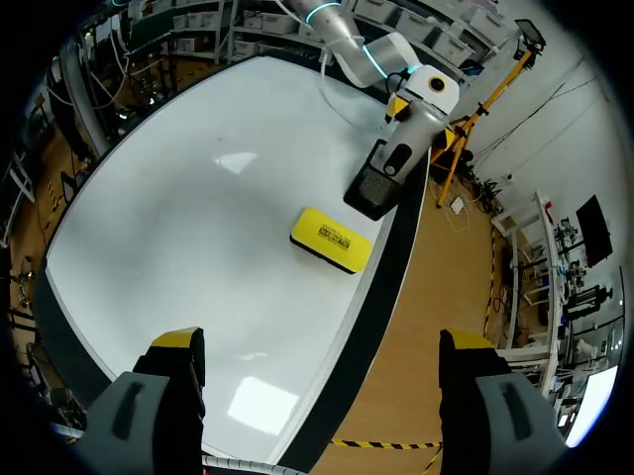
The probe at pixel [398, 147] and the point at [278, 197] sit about 0.187 m from each other.
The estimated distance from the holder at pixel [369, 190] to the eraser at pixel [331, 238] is 0.090 m.
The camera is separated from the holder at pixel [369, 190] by 0.288 m.
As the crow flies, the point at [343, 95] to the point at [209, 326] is 0.609 m.
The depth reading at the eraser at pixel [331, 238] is 0.281 m.
